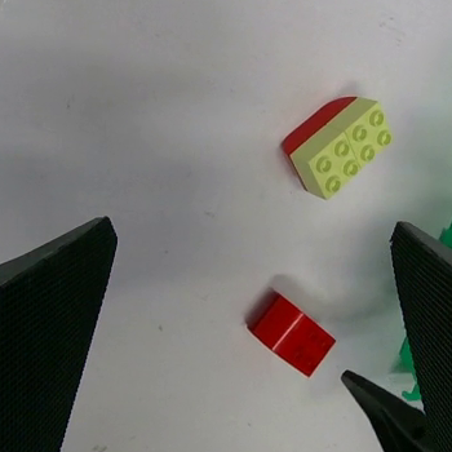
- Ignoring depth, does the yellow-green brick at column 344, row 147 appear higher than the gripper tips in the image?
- yes
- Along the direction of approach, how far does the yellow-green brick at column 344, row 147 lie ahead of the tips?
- 12.4 cm
